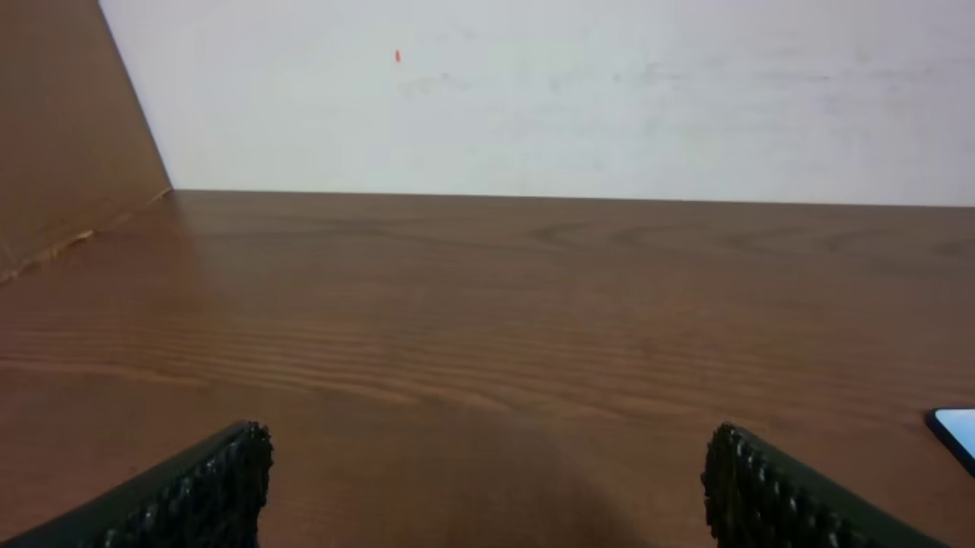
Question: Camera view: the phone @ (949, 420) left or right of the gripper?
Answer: right

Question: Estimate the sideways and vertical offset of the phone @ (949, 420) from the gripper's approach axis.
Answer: 27.3cm to the right; 13.4cm down

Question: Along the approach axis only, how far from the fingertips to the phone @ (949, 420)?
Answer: approximately 15.3cm

